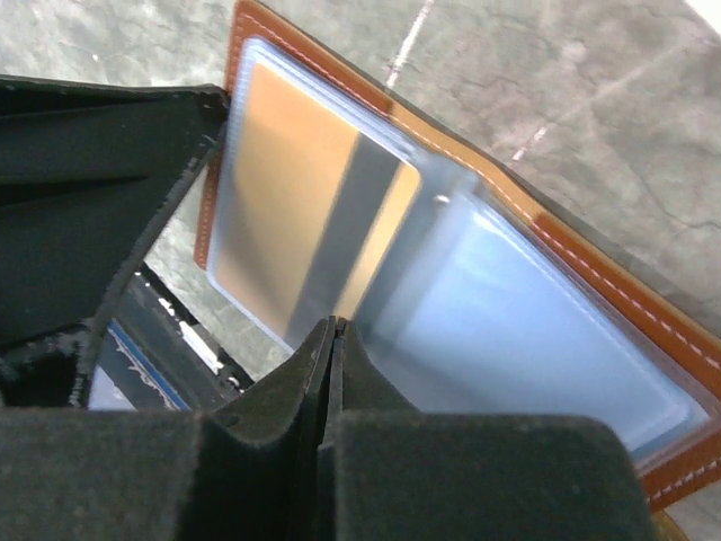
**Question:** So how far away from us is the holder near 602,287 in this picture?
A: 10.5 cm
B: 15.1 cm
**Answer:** A

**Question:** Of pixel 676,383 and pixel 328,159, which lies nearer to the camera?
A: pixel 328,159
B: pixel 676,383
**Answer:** B

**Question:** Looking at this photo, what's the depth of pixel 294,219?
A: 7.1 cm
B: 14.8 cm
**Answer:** B

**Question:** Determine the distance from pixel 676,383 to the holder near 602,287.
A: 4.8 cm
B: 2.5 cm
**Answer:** B

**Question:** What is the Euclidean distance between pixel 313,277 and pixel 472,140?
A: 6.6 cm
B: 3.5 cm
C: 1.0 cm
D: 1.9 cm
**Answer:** A

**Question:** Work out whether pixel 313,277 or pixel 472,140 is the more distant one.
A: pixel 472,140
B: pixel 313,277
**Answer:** B

